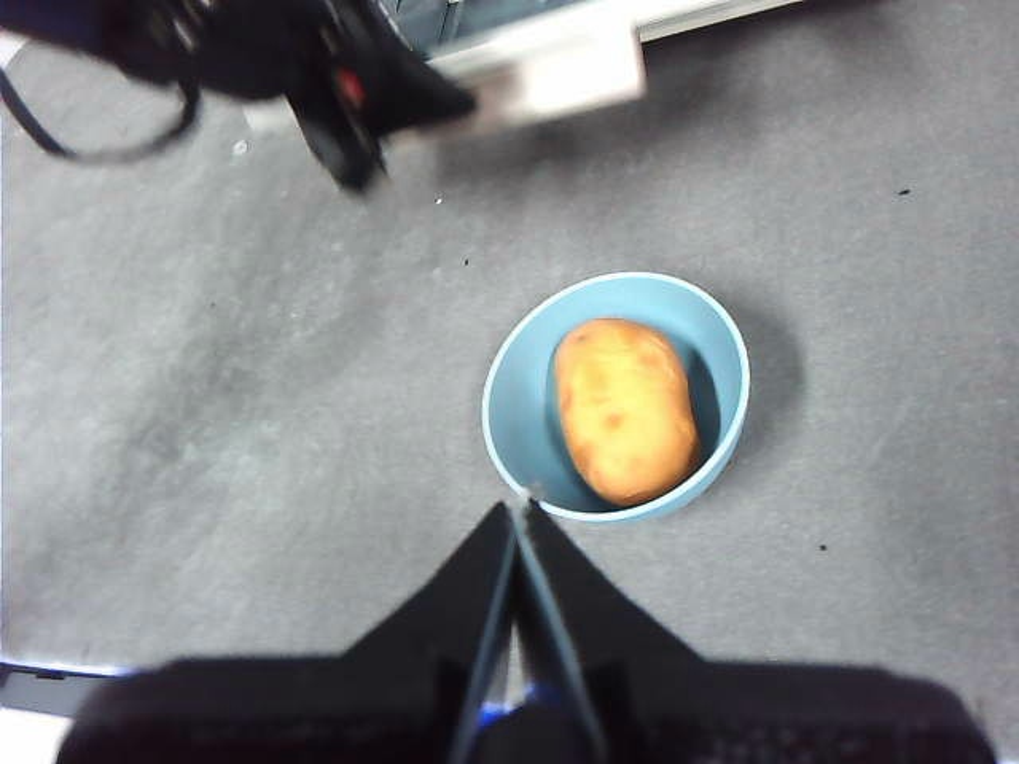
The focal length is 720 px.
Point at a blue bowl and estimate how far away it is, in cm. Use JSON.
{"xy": [526, 444], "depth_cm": 34.0}
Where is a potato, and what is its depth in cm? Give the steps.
Position in the image: (621, 378)
Edges: (563, 422), (688, 398)
Span in pixels = √((688 - 563)² + (422 - 398)²) = 127 px
True span ≈ 5.5 cm
Depth = focal length × true span / span in pixels = 720 × 5.5 / 127 = 31.2 cm
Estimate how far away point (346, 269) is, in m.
0.498
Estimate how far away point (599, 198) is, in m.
0.436
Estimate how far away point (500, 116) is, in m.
0.388
